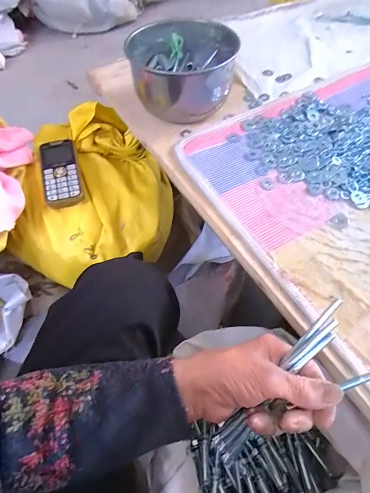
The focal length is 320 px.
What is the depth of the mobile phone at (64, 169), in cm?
51.1
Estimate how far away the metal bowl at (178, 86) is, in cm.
51.5
